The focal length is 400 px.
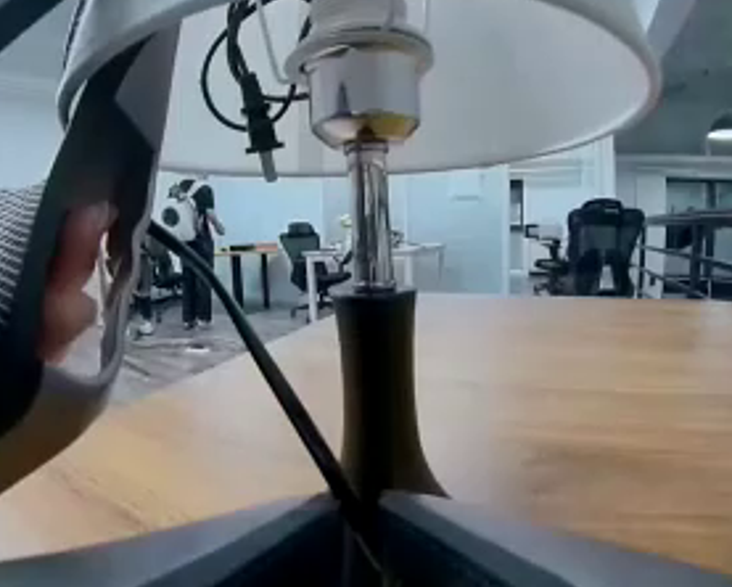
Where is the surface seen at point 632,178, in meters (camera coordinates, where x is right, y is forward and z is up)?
(4.133, 5.423, 1.789)

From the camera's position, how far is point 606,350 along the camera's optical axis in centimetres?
45.9

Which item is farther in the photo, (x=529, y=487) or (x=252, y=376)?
(x=252, y=376)

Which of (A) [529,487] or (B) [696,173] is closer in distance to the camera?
(A) [529,487]

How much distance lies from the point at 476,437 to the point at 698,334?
0.45m

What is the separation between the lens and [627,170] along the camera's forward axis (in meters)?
5.41

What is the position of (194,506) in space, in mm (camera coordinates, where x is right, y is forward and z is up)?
(-104, 214, -129)

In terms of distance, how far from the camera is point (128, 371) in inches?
102.26

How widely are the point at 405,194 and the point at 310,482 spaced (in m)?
3.80

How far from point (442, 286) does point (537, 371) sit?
3.54 m

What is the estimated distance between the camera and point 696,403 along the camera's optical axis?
0.29 metres

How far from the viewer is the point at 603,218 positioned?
7.808 feet

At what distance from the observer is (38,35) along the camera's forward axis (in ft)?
10.71

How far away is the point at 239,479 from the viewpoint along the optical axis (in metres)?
0.24

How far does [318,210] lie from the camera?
15.525 feet

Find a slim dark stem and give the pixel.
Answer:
(366, 392)

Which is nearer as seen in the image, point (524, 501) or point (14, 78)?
point (524, 501)

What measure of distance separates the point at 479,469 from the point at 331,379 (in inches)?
8.33
